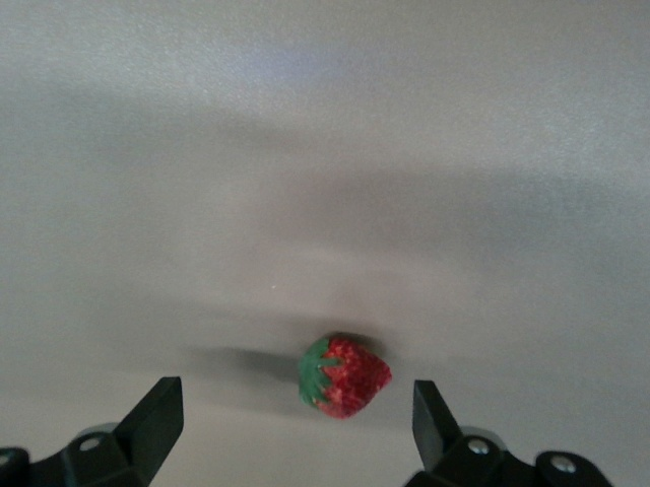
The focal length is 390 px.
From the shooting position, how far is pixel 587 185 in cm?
14.8

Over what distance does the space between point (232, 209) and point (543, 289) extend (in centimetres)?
13.1

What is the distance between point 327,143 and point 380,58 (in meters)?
0.035

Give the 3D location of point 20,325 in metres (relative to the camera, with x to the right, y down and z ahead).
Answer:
(-0.137, 0.036, 0.174)

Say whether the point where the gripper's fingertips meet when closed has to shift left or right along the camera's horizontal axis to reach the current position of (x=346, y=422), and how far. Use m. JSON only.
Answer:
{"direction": "right", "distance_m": 0.020}

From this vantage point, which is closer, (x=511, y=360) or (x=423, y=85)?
(x=423, y=85)

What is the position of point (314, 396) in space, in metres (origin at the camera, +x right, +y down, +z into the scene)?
(-0.005, 0.058, 0.151)

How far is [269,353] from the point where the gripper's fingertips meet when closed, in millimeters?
21

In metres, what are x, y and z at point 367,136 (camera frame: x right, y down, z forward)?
(0.015, -0.040, 0.146)

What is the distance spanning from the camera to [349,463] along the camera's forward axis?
189 millimetres

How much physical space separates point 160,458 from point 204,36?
0.481ft

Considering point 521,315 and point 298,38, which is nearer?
point 298,38

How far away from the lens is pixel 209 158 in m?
0.151

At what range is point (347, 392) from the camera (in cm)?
14.8

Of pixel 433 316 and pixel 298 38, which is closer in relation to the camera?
pixel 298 38

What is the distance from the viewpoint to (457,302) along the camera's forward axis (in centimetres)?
16.4

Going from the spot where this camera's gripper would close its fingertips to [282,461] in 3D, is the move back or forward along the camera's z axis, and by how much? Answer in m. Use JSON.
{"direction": "forward", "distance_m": 0.027}

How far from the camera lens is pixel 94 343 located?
176 millimetres

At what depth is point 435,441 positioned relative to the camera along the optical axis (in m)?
0.118

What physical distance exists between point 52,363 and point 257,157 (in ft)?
0.448

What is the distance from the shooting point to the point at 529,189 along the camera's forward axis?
149 mm

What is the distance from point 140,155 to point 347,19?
0.092 metres

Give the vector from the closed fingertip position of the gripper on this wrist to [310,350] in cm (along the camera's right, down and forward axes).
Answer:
(0.4, -1.7, -0.3)

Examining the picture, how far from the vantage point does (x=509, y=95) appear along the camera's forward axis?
5.53 inches

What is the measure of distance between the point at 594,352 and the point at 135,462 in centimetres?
18.0
